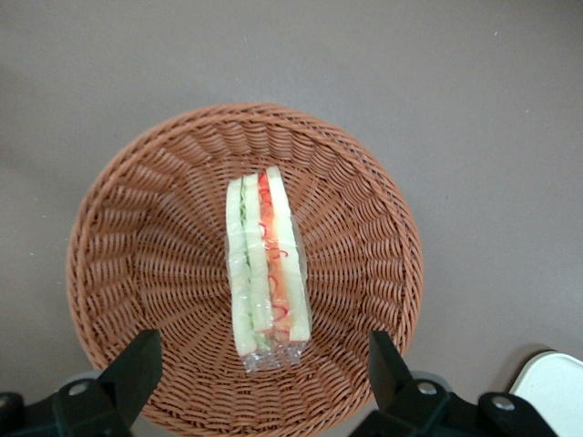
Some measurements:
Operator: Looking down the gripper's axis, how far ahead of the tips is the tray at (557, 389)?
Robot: 18.3 centimeters.
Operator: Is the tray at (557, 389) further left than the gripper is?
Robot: No.
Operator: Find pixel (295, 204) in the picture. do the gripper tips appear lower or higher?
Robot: Lower.
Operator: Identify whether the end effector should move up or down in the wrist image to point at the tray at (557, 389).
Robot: Down.
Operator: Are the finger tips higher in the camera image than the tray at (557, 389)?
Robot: Yes.
